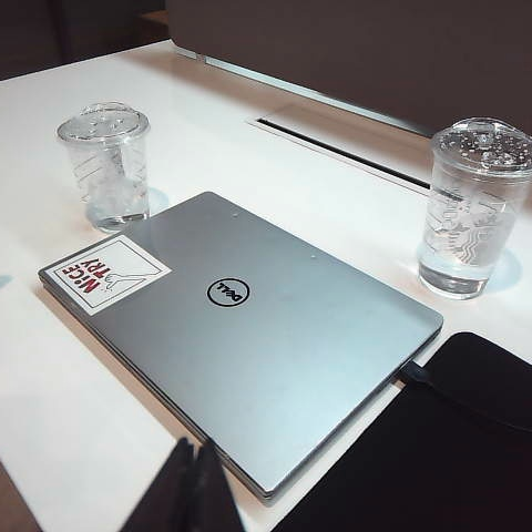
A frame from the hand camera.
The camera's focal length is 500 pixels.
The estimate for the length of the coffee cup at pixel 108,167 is 13.3 centimetres.
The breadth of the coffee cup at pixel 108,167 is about 8.0 centimetres.
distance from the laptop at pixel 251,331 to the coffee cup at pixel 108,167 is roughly 23.8 centimetres
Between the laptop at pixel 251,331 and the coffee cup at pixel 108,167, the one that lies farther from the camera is the coffee cup.
